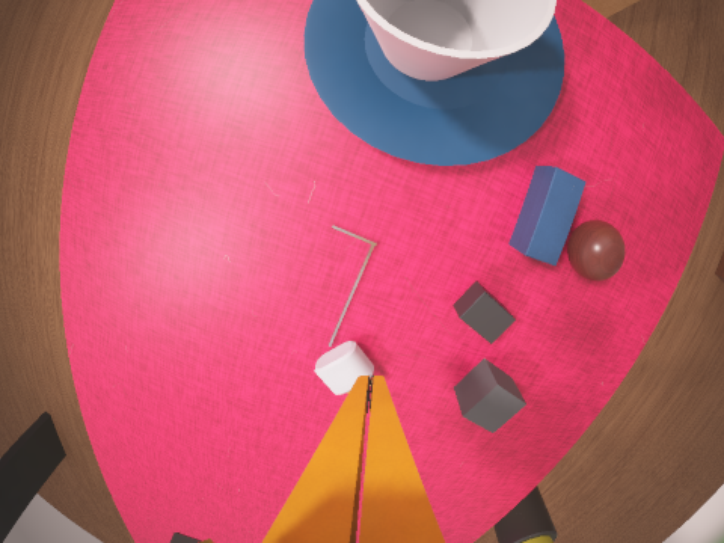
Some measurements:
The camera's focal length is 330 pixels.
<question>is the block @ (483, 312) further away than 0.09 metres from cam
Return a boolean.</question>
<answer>true</answer>
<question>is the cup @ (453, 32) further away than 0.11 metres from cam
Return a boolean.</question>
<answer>true</answer>
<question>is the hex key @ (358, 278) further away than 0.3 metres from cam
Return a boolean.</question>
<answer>false</answer>
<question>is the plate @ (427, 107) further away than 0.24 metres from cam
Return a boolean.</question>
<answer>false</answer>
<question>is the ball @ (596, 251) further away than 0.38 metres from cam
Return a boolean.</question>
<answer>false</answer>
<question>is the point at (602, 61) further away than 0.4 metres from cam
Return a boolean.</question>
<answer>false</answer>
